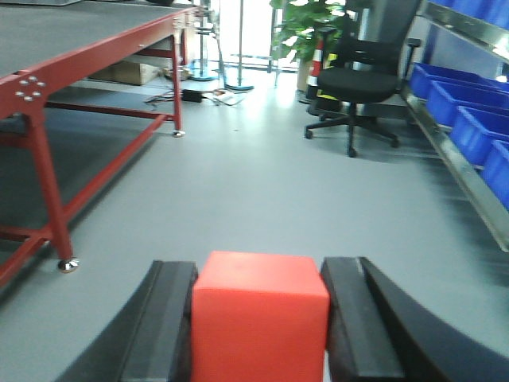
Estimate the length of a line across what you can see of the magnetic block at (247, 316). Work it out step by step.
Physical span ≈ 3.2 cm
Edge pixels: (192, 316), (327, 316)
Span in pixels = 327 - 192 = 135 px
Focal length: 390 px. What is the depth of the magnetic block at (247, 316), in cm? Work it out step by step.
Distance from the camera = focal length × physical span / span in pixels = 390 × 3.2 / 135 = 9.2 cm
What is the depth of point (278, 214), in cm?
191.9
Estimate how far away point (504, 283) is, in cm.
157.7
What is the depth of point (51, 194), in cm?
137.6
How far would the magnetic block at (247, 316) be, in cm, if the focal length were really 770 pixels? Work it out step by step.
Distance from the camera = focal length × physical span / span in pixels = 770 × 3.2 / 135 = 18.3 cm
